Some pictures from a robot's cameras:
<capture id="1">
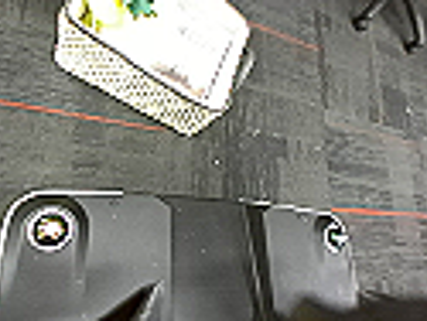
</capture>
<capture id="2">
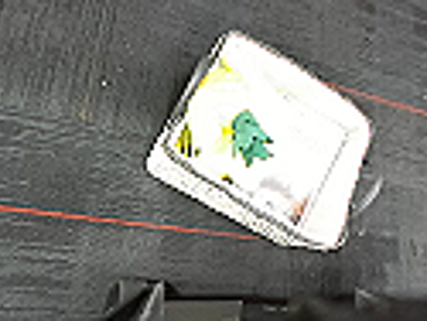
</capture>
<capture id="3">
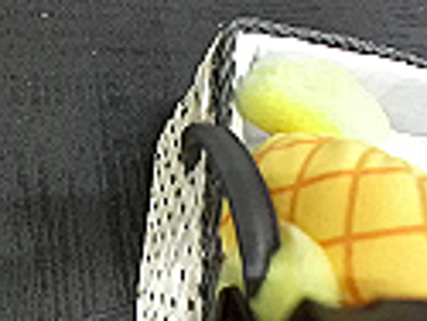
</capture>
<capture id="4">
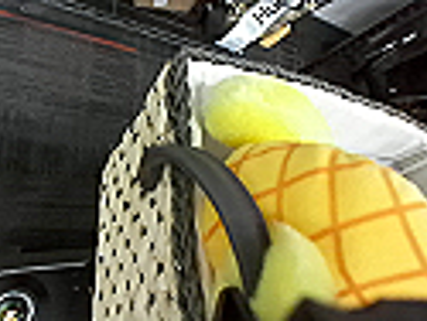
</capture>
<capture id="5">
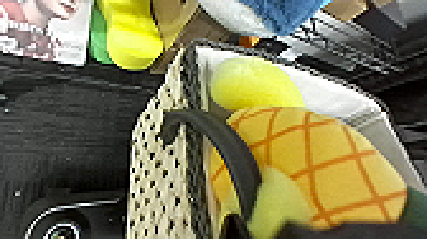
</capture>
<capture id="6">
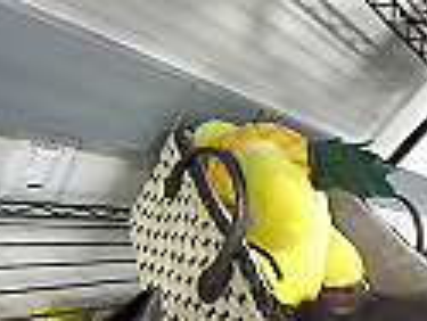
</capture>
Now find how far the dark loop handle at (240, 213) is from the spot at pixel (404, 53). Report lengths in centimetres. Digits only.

59

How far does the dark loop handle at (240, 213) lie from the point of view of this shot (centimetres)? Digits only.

25

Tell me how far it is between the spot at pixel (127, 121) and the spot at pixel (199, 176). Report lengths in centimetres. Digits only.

14

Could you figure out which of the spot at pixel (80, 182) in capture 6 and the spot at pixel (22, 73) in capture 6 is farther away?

spot at pixel (80, 182) in capture 6

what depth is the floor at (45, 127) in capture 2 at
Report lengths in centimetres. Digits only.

59

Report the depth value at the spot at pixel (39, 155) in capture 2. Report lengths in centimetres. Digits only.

58

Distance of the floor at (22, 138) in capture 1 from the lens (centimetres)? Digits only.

64

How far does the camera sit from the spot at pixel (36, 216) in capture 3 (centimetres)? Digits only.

27

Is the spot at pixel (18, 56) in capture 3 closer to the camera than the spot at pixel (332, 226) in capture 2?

Yes.

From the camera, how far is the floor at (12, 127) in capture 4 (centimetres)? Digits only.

70

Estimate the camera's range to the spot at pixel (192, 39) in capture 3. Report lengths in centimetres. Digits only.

40

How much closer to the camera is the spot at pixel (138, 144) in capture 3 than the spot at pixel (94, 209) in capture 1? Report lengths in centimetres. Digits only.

10

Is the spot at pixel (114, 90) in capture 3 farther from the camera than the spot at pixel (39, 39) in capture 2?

No.

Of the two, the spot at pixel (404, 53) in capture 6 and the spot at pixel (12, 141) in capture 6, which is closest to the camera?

spot at pixel (12, 141) in capture 6

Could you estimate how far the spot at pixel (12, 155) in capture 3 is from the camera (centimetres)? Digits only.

28

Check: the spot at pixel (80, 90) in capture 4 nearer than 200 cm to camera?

Yes.

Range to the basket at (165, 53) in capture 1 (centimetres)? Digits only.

78

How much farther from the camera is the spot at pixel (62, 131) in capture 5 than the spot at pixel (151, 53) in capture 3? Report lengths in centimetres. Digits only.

31

